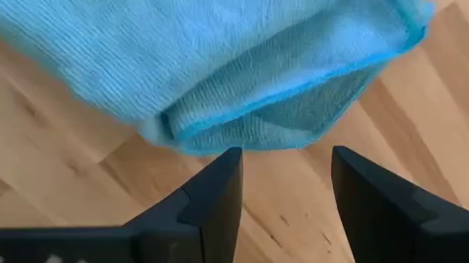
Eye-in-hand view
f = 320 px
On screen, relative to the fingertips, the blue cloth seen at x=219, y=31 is higher.
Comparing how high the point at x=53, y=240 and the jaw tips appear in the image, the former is lower.
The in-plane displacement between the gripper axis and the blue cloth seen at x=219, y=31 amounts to 0.03 meters left and 0.04 meters up.
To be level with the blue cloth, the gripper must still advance 0.06 meters.
